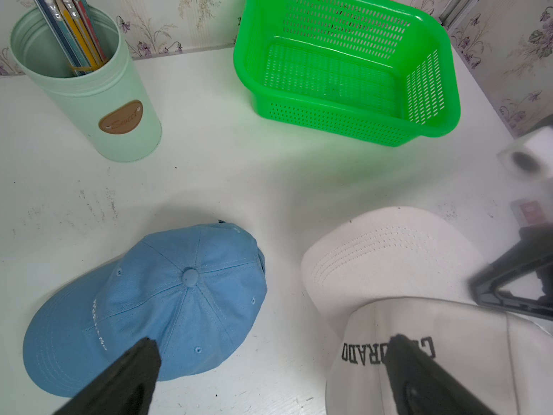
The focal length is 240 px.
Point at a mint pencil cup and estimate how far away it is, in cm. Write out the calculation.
Pixel: (103, 100)
Edges: (60, 109), (127, 46)
Apparent size = √((127 - 60)² + (109 - 46)²) = 92 px
Real size ≈ 10.1 cm
Depth = focal length × real size / apparent size = 240 × 10.1 / 92 = 26.3 cm
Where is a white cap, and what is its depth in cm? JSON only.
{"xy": [391, 266], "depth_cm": 19.6}
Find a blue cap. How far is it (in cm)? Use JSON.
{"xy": [182, 293], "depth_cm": 23.2}
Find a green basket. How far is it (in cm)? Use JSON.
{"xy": [346, 67], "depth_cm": 51.4}
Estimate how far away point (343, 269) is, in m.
0.21
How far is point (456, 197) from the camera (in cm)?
46.3
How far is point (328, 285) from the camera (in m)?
0.22
